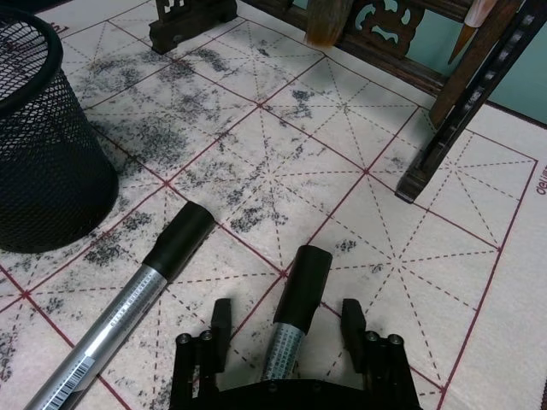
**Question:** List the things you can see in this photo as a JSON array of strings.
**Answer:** ["black mesh cup", "silver marker with black cap", "silver marker with black cap", "dark carved stand", "brushes", "white mat with red grid lines", "black gripper fingers"]

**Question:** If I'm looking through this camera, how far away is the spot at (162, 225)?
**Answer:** It's about 20.9 centimeters away.

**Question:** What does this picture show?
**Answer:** A robot gripper reaches over a white mat with a red grid and dark ink stains, where two silver markers with black caps lie near a black mesh cup and a dark carved stand holding brushes.

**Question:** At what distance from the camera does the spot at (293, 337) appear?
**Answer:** Depth: 16.3 centimeters.

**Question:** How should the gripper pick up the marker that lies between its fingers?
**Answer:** Close the fingers gently on the sides of the marker, then lift it straight up off the mat.

